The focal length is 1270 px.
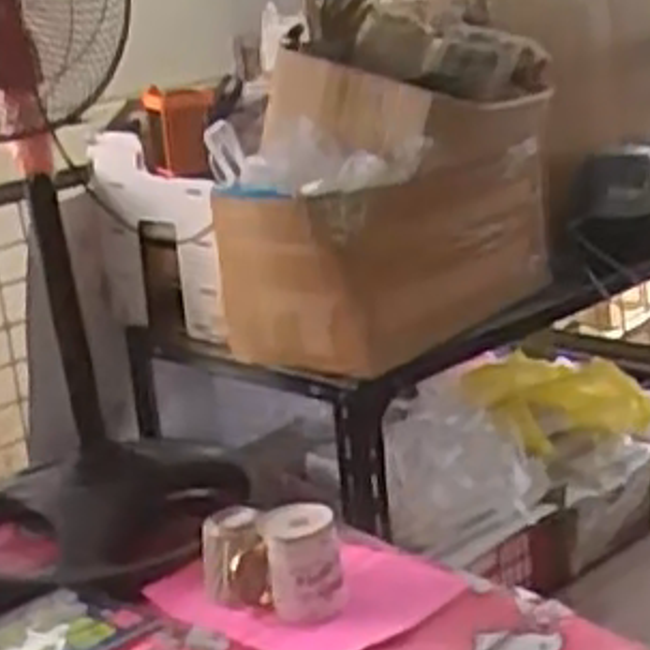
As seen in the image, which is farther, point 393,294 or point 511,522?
point 511,522

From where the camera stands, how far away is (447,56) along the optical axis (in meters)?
1.436

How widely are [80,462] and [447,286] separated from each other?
1.556ft

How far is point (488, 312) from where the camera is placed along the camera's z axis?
4.874ft

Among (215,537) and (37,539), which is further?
(37,539)

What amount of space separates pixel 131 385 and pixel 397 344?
0.420 metres

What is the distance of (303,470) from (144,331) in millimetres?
277

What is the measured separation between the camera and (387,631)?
4.002 ft

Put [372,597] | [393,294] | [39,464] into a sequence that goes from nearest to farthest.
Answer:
[372,597] < [393,294] < [39,464]

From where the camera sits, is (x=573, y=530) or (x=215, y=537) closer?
(x=215, y=537)

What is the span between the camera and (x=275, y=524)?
123.2 cm

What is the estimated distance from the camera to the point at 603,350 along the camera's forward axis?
81.10 inches

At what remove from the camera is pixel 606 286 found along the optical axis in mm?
1658

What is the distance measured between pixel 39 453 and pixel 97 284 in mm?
239

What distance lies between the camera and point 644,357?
2084 mm

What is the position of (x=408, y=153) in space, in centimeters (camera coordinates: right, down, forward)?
(9.5, -19.5, 143.9)

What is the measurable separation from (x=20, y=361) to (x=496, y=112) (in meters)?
0.684

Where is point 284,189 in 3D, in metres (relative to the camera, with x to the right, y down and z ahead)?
(-0.043, -0.143, 1.338)

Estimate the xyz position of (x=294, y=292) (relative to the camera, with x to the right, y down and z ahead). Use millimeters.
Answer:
(-33, -35, 1389)

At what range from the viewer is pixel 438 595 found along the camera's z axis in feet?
4.097

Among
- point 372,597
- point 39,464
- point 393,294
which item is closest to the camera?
point 372,597

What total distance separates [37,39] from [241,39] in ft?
5.586

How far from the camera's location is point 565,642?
3.723 ft
